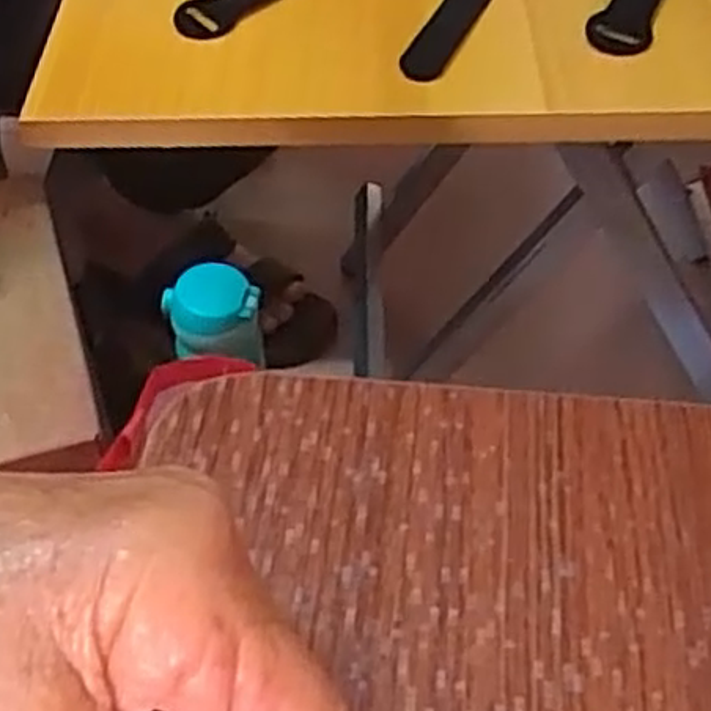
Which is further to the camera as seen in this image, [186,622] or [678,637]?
[678,637]

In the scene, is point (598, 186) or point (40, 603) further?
point (598, 186)

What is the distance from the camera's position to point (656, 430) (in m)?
0.280

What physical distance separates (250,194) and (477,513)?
0.891 meters

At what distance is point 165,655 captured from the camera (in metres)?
0.166

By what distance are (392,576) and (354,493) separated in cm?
2.5

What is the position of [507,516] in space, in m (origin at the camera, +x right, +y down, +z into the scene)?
(0.037, 0.040, 0.266)

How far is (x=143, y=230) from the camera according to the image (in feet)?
3.418

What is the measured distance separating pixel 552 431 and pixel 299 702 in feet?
0.404

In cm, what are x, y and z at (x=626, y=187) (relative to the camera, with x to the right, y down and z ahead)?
(18.0, -11.1, 69.7)

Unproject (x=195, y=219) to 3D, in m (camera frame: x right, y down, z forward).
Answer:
(-0.157, -0.133, 1.024)

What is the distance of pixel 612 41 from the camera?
1.480ft

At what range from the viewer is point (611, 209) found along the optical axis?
27.99 inches

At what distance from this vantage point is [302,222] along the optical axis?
1.121 m

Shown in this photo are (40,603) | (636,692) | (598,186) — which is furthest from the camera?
(598,186)

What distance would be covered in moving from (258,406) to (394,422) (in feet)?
0.121

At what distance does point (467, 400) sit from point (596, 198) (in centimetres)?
45.2

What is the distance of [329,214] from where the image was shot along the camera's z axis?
1.098 m

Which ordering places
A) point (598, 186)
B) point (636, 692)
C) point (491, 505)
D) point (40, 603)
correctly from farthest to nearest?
point (598, 186) → point (491, 505) → point (636, 692) → point (40, 603)

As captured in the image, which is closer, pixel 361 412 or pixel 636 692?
pixel 636 692

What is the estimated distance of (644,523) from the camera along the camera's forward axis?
0.264 meters

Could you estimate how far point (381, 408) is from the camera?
287mm

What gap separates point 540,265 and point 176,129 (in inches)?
15.34
